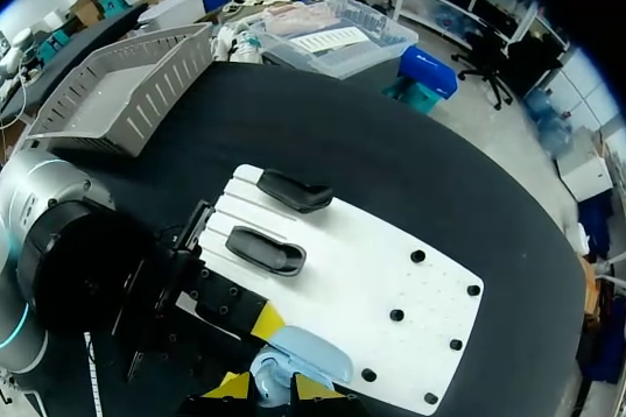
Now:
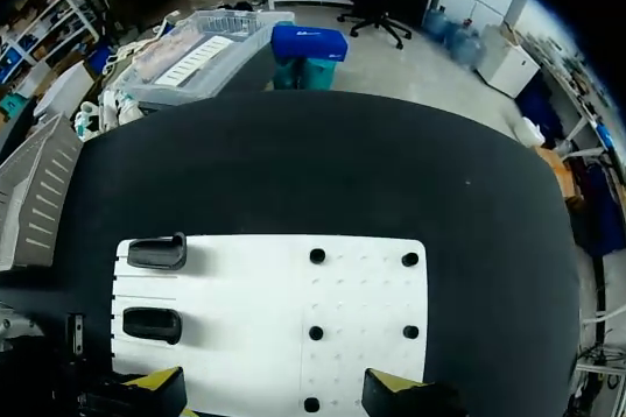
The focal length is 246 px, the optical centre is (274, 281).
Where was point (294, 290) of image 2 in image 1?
[391, 274]
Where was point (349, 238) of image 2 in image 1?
[440, 253]
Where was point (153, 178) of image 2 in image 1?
[290, 125]
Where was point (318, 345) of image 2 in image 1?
[392, 326]
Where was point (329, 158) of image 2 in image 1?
[442, 186]
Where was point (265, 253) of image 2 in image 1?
[379, 234]
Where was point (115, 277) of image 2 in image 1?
[223, 194]
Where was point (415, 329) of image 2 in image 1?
[460, 343]
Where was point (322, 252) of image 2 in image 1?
[423, 255]
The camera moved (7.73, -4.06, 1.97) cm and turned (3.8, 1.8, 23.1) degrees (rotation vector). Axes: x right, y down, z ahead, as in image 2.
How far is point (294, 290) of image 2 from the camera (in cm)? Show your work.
Same point in image 1: (391, 274)
Lens distortion: too large to triangulate
Estimated depth: about 19.5 cm
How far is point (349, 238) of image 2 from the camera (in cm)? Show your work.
Same point in image 1: (440, 253)
Lens distortion: too large to triangulate
Estimated depth: about 19.6 cm
